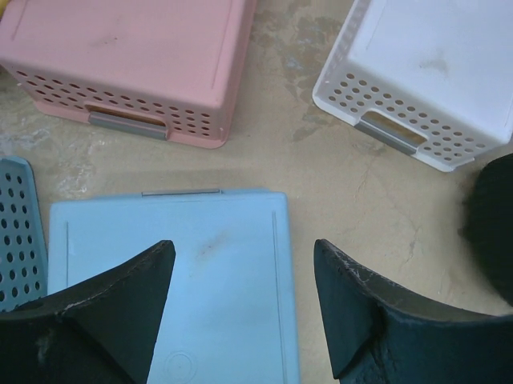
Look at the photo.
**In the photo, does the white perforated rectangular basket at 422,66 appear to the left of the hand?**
No.

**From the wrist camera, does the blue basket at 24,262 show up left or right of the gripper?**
Left, judging by the image.

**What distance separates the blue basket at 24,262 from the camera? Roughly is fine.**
It's 276 mm away.

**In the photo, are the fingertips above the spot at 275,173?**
No.

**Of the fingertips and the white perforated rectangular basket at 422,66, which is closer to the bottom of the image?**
The fingertips are nearer the bottom of the image than the white perforated rectangular basket at 422,66.

